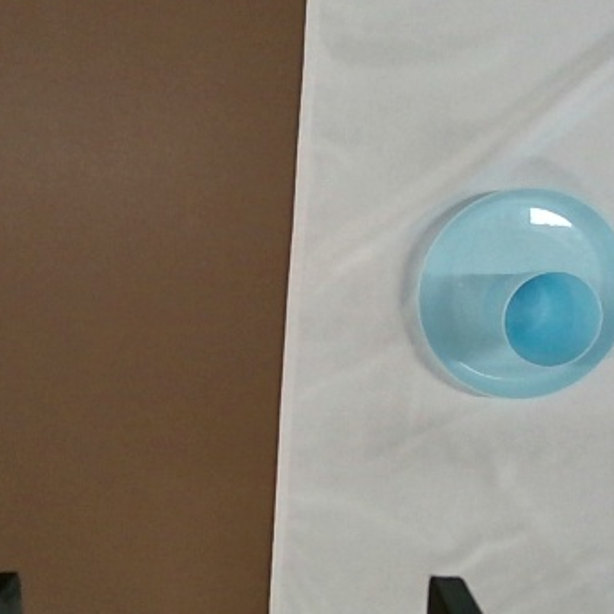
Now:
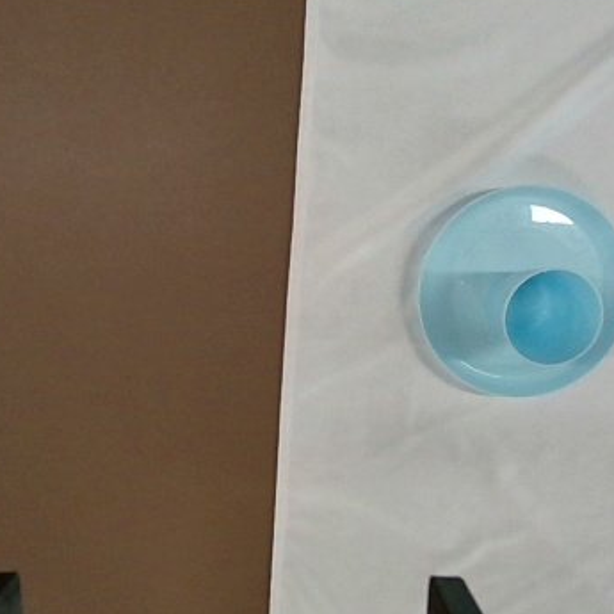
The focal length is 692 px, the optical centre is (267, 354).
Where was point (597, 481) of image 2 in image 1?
[596, 482]
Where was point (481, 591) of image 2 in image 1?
[481, 592]
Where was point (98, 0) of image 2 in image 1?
[99, 3]
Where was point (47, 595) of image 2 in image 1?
[47, 596]
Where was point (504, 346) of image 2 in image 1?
[503, 348]
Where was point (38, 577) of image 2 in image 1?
[38, 578]
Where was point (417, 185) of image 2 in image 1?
[416, 188]
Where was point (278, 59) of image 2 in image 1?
[278, 62]
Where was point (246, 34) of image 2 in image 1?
[246, 37]
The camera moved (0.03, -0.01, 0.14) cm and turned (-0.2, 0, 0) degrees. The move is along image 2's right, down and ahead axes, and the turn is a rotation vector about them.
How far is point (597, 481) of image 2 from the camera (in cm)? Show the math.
In image 1: (596, 482)
Lens distortion: small
With the camera's turn undone = (596, 482) rotated by (0.2, 0, 0) degrees = (596, 480)
Parallax in x = 596 - 597 = -1 px, too small to triangulate
Depth ≈ 63.9 cm
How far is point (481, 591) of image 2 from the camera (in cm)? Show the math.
In image 1: (481, 592)
Lens distortion: small
With the camera's turn undone = (481, 592) rotated by (0.2, 0, 0) degrees = (481, 589)
Parallax in y = 589 - 591 = -2 px, too small to triangulate
Depth ≈ 66.5 cm
